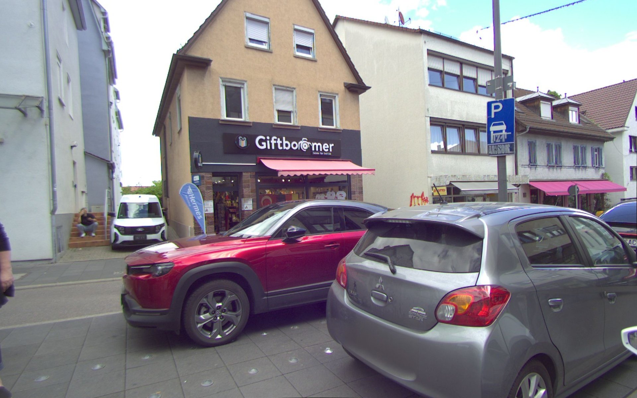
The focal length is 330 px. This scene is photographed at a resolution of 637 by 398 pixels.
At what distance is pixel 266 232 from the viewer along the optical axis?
3.92 m

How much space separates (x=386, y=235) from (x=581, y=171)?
30.6 metres

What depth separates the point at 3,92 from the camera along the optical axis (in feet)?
28.4

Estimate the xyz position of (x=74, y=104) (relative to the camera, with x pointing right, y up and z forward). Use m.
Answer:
(-11.52, 4.35, 15.24)

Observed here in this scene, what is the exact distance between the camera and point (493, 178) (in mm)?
18281

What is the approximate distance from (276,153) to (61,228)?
25.0 ft

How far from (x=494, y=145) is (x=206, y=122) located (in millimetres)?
9155

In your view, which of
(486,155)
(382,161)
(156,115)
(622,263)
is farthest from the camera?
(382,161)

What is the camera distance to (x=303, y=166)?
11.9 metres

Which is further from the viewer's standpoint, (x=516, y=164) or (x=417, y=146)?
(x=516, y=164)

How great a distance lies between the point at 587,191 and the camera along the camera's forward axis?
26175 mm

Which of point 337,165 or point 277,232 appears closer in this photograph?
point 277,232

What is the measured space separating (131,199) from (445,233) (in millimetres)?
13034

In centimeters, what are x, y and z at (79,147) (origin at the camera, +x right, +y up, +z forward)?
(-1182, 254, 1596)

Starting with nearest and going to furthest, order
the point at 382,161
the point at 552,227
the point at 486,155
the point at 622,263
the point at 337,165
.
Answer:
the point at 552,227 < the point at 622,263 < the point at 486,155 < the point at 337,165 < the point at 382,161

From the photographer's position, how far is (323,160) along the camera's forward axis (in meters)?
13.3

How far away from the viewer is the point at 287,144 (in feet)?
41.9

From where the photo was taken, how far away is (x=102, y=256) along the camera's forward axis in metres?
9.74

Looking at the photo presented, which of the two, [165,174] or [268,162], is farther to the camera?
[165,174]

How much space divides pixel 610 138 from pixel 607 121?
1495mm

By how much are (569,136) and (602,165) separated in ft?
27.6

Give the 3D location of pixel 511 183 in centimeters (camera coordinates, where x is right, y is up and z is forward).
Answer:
(1055, 96, 1808)

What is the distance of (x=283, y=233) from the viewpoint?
395 cm
